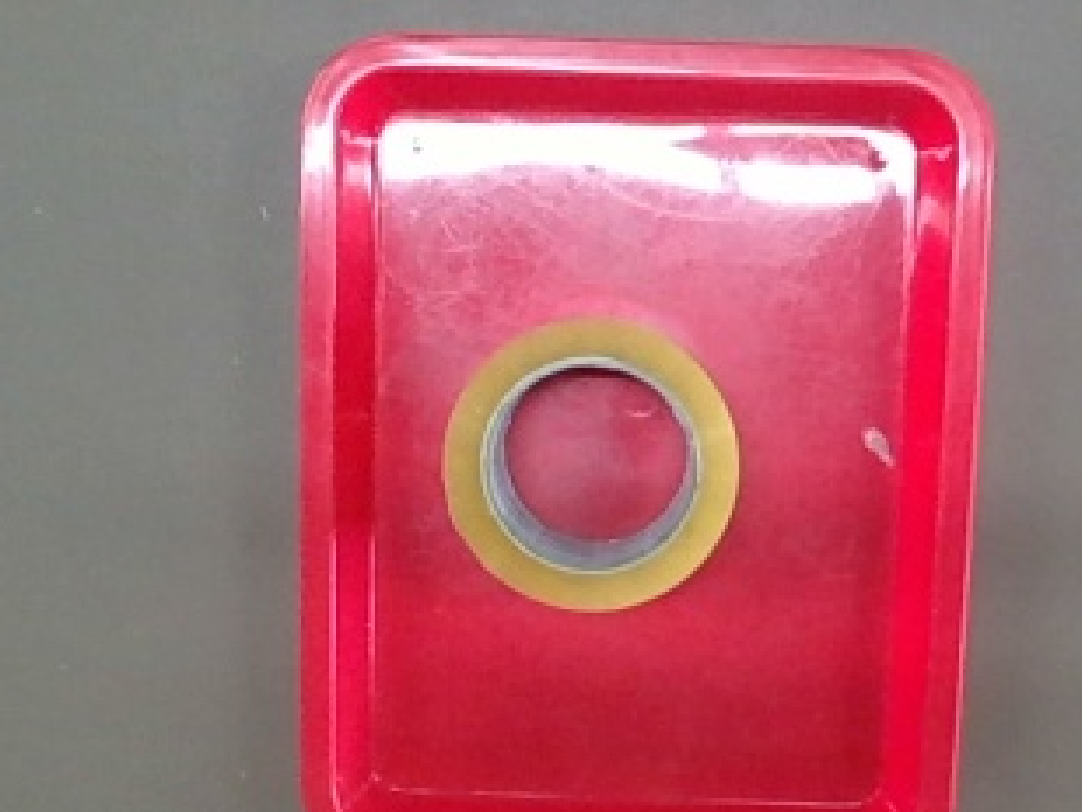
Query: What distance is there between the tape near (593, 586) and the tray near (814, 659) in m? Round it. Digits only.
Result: 0.11
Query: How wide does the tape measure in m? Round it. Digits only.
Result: 0.11
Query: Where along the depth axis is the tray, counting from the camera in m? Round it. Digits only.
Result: 0.57
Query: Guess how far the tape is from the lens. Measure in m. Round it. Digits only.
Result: 0.52
